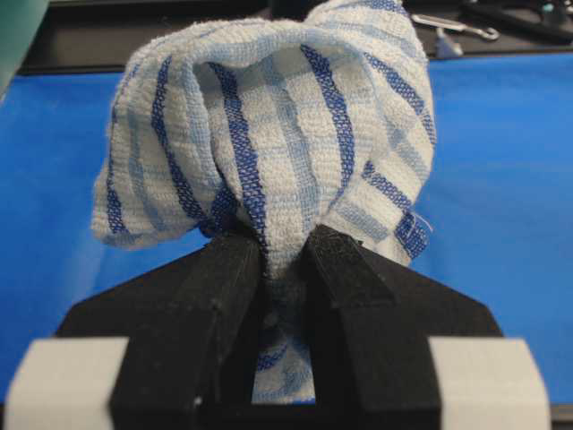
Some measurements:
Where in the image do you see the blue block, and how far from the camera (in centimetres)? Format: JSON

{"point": null, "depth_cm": null}

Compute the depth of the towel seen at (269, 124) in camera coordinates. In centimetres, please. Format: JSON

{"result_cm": 13}

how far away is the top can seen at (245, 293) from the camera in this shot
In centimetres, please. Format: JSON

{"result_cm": null}

